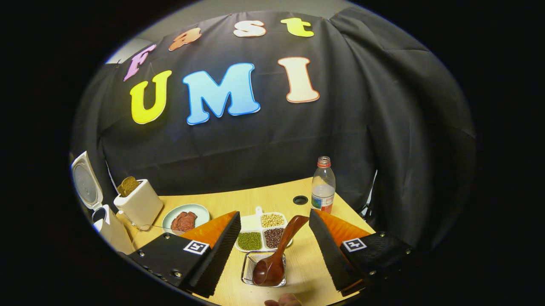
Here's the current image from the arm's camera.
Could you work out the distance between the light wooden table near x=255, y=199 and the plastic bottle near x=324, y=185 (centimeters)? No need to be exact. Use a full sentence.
The plastic bottle near x=324, y=185 lies at a distance from the light wooden table near x=255, y=199 of about 30 centimeters.

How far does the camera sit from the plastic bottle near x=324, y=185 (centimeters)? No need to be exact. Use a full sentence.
In camera coordinates, the plastic bottle near x=324, y=185 has a depth of 29 centimeters.

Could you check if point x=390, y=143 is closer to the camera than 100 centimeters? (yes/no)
Yes.

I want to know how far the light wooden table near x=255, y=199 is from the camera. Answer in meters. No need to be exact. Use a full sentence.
In this image, the depth of the light wooden table near x=255, y=199 is roughly 0.50 meters.

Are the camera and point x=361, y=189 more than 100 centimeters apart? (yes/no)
No.

